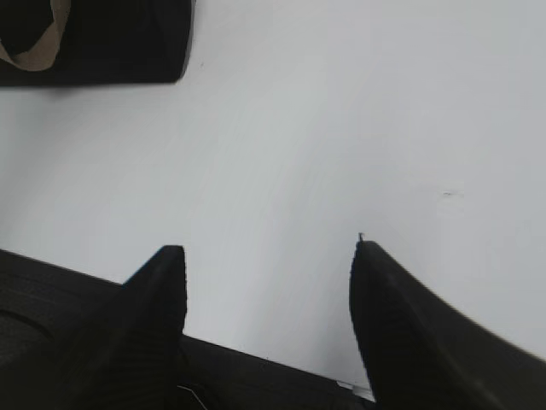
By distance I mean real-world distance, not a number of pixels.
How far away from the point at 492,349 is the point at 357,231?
0.322 meters

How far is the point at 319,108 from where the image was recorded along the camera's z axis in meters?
0.438

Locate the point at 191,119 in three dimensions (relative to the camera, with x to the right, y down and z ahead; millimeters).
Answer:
(-86, -73, 432)

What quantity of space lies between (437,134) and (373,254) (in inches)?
14.04

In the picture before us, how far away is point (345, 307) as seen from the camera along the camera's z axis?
36.4cm

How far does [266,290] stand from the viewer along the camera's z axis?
368 mm

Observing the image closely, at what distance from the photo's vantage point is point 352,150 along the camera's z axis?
16.54 inches

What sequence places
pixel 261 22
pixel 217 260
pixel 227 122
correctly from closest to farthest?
pixel 217 260
pixel 227 122
pixel 261 22

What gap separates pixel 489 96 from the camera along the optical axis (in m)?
0.445

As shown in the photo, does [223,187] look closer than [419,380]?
No

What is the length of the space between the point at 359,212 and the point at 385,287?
308mm

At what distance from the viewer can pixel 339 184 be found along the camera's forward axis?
1.334 ft

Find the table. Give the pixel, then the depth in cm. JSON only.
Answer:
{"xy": [341, 127], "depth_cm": 43.0}

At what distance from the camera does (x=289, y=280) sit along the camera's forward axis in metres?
0.372

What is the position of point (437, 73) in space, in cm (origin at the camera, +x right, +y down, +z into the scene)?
(17.5, -12.5, 45.6)

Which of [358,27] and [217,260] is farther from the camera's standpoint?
[358,27]

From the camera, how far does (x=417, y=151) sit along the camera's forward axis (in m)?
0.420

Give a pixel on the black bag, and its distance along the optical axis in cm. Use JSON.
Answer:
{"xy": [120, 43], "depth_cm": 39.4}

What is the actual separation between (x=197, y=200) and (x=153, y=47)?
0.495 ft
